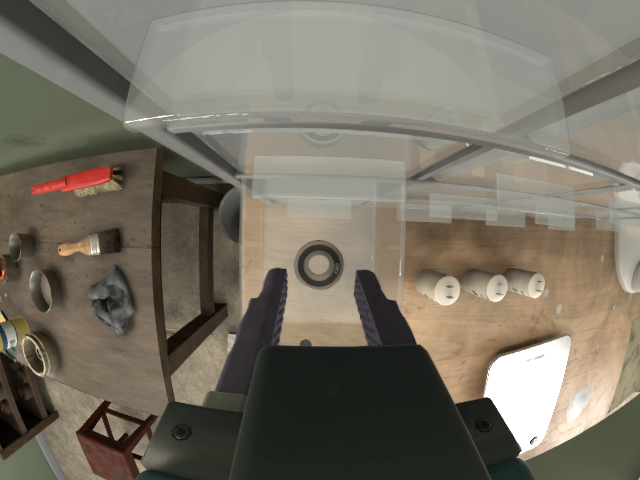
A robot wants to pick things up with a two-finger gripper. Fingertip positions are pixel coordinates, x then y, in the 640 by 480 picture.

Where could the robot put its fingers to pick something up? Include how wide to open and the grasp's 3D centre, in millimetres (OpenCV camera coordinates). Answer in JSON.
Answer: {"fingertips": [[477, 306], [491, 261]], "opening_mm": 49, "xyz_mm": [176, 47, 267]}

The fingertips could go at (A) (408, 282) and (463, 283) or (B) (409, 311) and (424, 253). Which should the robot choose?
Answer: A

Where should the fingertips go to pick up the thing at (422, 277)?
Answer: [[426, 308], [446, 262]]

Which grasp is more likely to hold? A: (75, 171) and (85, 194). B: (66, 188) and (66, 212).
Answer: A

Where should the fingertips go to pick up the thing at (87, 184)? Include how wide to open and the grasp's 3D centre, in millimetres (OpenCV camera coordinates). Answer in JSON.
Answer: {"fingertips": [[72, 196], [74, 171]], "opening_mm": 56, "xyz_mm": [-554, -126, 461]}

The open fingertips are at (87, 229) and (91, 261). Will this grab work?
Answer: Yes

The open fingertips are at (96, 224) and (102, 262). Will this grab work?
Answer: Yes

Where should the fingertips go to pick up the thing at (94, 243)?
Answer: [[86, 230], [89, 258]]

